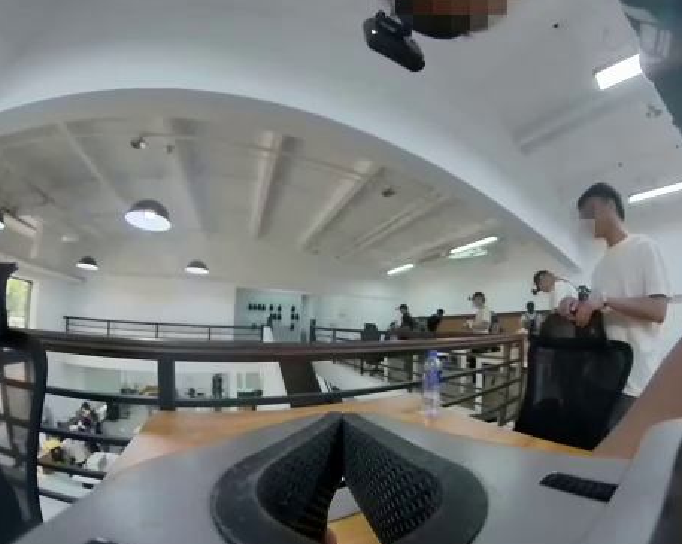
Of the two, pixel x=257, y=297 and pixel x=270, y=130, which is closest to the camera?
pixel x=270, y=130
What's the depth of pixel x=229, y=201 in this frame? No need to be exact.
4.7 m
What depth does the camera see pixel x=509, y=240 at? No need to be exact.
4.7 m
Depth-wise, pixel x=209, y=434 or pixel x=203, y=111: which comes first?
pixel x=209, y=434
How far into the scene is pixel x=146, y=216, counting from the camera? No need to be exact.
2.1 m
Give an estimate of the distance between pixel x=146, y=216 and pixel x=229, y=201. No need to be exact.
2.8 m
